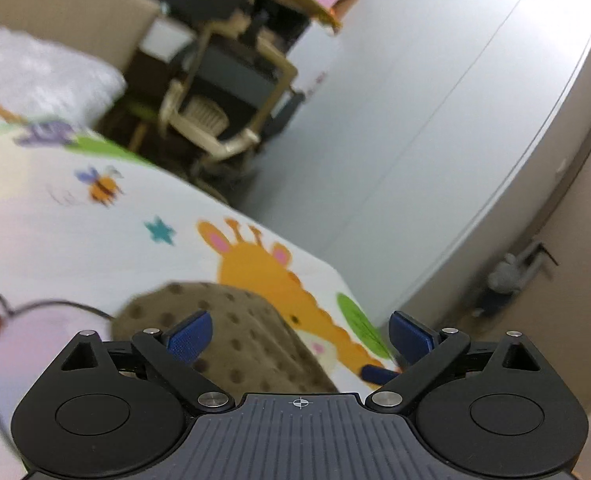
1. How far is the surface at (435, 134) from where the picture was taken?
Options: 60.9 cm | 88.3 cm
88.3 cm
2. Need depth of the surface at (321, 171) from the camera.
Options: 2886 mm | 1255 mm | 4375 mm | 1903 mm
1255 mm
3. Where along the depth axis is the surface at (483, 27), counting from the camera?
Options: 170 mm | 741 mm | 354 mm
741 mm
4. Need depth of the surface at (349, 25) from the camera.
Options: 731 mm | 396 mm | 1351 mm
1351 mm
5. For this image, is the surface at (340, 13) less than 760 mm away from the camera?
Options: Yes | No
No
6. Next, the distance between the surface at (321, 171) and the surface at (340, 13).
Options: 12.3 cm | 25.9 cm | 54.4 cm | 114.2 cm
114.2 cm
